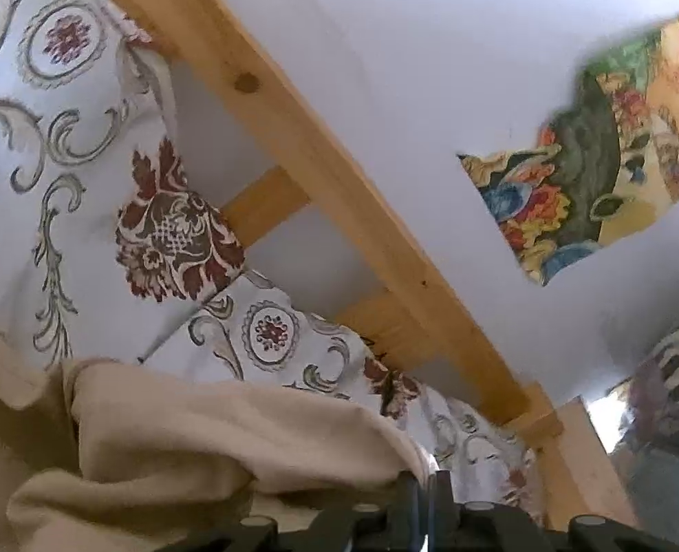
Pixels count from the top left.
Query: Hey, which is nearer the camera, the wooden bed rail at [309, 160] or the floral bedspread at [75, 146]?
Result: The floral bedspread
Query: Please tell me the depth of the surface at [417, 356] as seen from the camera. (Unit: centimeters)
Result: About 62.6 centimeters
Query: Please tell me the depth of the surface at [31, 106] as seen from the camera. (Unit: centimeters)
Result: About 28.7 centimeters
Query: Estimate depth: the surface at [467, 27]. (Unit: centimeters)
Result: About 47.1 centimeters
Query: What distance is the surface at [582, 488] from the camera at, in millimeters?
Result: About 653 millimeters
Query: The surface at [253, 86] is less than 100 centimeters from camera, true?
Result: Yes
